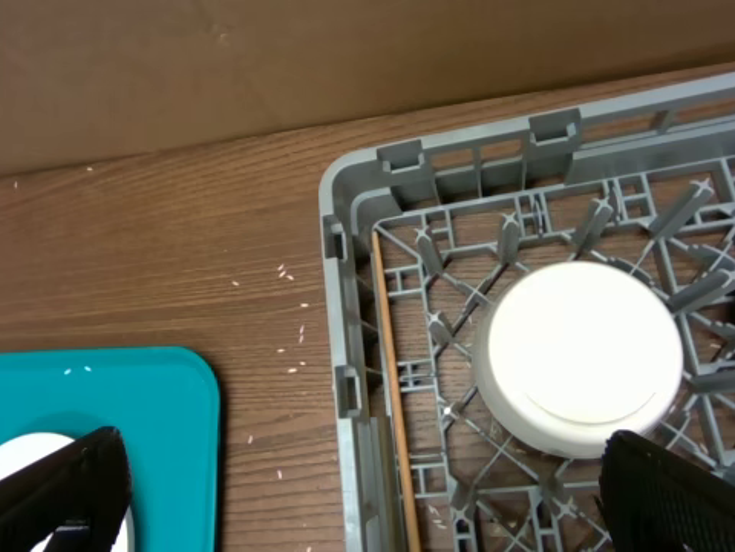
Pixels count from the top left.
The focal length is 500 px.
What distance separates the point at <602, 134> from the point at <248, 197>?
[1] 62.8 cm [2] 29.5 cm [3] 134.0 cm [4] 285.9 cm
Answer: [2]
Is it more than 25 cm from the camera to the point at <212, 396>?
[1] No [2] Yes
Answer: [2]
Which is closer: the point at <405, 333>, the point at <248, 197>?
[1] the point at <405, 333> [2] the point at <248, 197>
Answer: [1]
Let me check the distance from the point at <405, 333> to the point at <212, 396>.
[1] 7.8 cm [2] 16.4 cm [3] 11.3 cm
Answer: [2]
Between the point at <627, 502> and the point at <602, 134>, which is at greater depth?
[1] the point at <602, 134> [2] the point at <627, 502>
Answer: [1]
